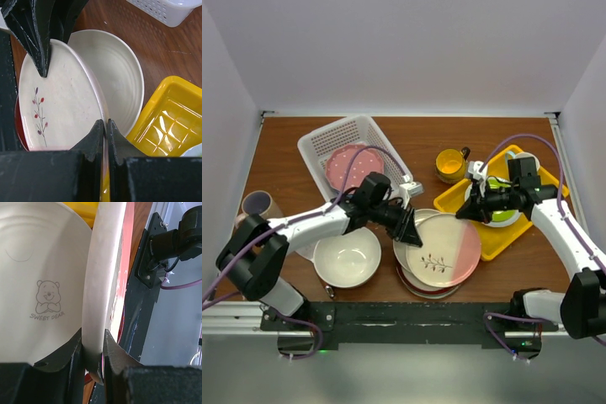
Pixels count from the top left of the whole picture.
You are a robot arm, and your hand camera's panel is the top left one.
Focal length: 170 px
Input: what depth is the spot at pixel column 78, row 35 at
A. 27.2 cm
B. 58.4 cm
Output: A. 27.2 cm
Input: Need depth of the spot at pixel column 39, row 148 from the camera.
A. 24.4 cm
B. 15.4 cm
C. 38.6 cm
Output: A. 24.4 cm
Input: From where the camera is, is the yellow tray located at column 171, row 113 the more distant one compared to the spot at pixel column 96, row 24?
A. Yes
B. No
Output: B. No
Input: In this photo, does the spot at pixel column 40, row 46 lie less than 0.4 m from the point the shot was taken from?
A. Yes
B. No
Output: A. Yes
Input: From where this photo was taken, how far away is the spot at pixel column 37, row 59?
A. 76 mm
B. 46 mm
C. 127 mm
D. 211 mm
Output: D. 211 mm
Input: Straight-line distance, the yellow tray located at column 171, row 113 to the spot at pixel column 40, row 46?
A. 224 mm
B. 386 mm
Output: A. 224 mm
